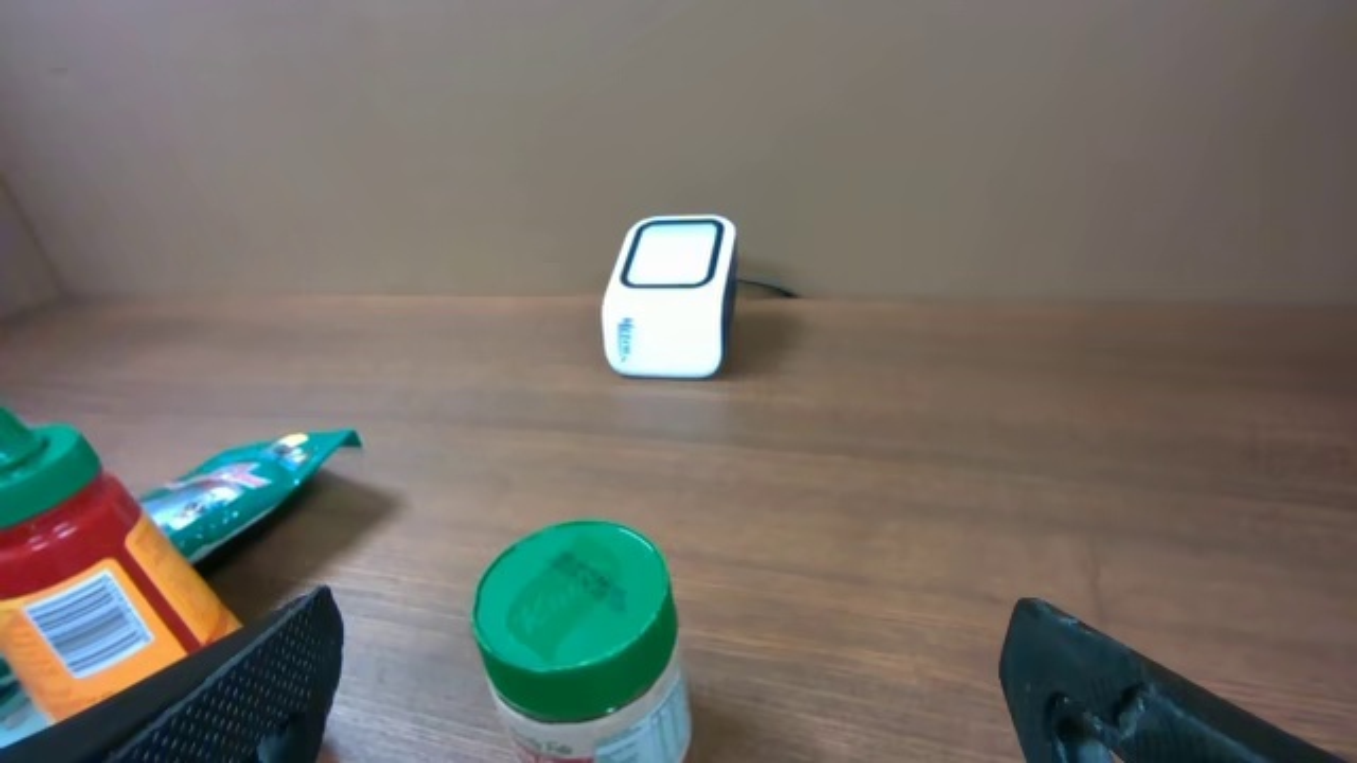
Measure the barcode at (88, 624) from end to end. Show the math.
True span ≈ 2.9 cm
Edges: (67, 592), (114, 662)
Span in the image = √((114 - 67)² + (662 - 592)²) = 84 px
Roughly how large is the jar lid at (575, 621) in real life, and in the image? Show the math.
True span ≈ 6.1 cm
Edges: (478, 646), (671, 597)
Span in the image = √((671 - 478)² + (646 - 597)²) = 199 px
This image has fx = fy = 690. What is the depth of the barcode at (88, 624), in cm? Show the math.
Depth = focal length · true span / span in the image = 690 · 2.9 / 84 = 23.8 cm
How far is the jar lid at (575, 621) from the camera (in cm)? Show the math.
Depth = focal length · true span / span in the image = 690 · 6.1 / 199 = 21.2 cm
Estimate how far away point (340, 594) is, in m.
0.35
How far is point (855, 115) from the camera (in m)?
0.54
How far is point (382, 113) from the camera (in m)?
0.65
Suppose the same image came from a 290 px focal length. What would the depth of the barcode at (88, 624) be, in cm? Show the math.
Depth = focal length · true span / span in the image = 290 · 2.9 / 84 = 10.0 cm
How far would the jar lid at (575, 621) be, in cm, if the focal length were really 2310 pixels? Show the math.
Depth = focal length · true span / span in the image = 2310 · 6.1 / 199 = 70.8 cm
